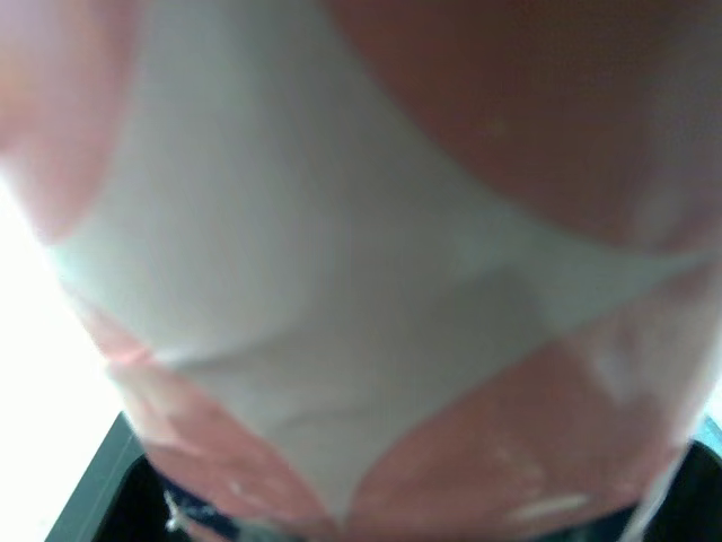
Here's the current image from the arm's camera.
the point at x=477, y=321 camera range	48 mm
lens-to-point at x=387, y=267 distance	47 mm
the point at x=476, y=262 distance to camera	47 mm
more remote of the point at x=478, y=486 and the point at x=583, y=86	The point at x=478, y=486
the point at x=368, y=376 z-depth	68 mm
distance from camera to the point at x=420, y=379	87 mm
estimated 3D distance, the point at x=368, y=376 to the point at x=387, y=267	27 mm
